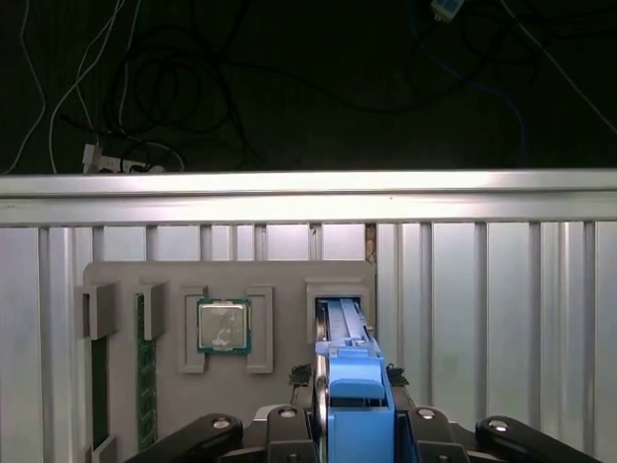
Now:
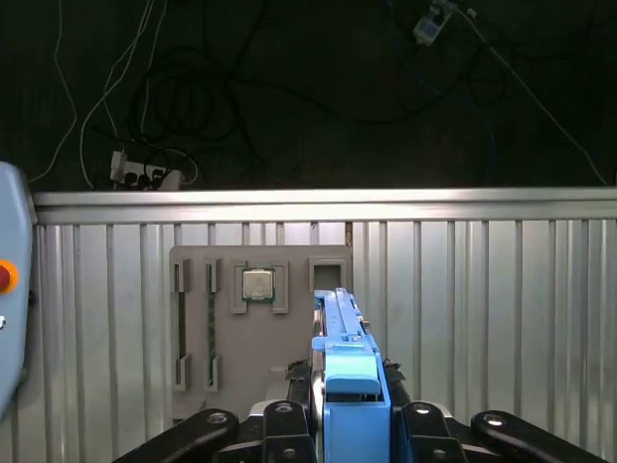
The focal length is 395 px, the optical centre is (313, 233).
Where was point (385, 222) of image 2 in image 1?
[430, 223]
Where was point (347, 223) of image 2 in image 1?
[367, 225]
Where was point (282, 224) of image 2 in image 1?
[264, 226]
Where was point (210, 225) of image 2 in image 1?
[149, 228]
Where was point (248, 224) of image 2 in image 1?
[210, 226]
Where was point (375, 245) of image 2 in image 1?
[413, 262]
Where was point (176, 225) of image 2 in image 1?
[96, 228]
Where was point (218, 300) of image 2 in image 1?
[160, 350]
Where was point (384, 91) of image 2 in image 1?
[397, 75]
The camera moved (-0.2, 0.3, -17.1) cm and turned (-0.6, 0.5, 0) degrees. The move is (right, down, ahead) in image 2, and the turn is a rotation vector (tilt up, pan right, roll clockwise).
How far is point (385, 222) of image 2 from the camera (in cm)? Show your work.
In image 1: (430, 223)
Lens distortion: small
Corrected for the turn = (430, 223) rotated by (0.6, -0.5, 0) degrees = (426, 219)
Shift in x = 426 - 385 = 41 px
Pixels from centre = 426 - 313 = 113 px
Depth = (focal length × move right - pixels from centre × move ahead) / shift = (395 × (-0.2) - 113 × (-17.1)) / 41 = (-79 - (-1932.3)) / 41 = 1853.3 / 41 = 45.2 cm
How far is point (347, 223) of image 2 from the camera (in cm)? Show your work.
In image 1: (367, 225)
Lens distortion: small
Corrected for the turn = (367, 225) rotated by (0.6, -0.5, 0) degrees = (364, 221)
Shift in x = 364 - 347 = 17 px
Pixels from centre = 364 - 313 = 51 px
Depth = (focal length × move right - pixels from centre × move ahead) / shift = (395 × (-0.2) - 51 × (-17.1)) / 17 = (-79 - (-872.1)) / 17 = 793.1 / 17 = 46.7 cm
